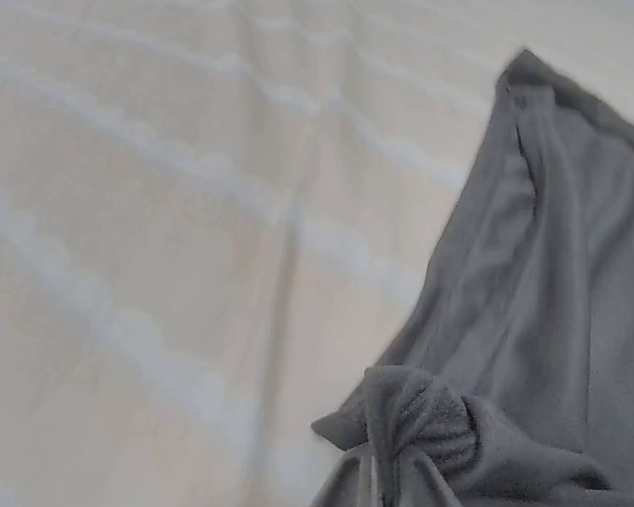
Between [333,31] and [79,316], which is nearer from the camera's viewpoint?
[79,316]

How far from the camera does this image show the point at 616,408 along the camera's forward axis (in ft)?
0.363

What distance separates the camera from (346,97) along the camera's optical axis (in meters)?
0.214

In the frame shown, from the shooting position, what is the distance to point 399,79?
234 millimetres

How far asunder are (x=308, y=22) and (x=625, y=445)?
1.093 feet

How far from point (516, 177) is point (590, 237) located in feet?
0.163

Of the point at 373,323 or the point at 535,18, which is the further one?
the point at 535,18

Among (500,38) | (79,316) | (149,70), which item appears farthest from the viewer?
(500,38)

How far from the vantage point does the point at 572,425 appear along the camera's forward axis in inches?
3.99

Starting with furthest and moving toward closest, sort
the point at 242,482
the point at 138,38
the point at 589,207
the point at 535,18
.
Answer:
the point at 535,18 > the point at 138,38 > the point at 589,207 > the point at 242,482

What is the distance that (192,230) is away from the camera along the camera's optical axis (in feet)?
0.519

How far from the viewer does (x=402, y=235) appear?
15.9 centimetres

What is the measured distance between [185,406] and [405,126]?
176mm

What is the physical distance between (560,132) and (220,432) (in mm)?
238

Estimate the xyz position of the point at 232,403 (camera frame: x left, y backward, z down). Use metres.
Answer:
(0.029, -0.120, 0.049)

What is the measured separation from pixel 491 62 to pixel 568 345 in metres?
0.246

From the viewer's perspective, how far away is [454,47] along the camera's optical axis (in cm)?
27.3

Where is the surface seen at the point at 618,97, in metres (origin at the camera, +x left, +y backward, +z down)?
(-0.270, -0.263, -0.147)

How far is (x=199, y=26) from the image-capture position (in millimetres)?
267

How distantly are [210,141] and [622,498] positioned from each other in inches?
9.36

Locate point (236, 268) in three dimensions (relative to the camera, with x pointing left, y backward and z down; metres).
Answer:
(0.032, -0.149, 0.006)

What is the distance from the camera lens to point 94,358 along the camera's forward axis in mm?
126

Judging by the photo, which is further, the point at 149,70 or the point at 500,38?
the point at 500,38
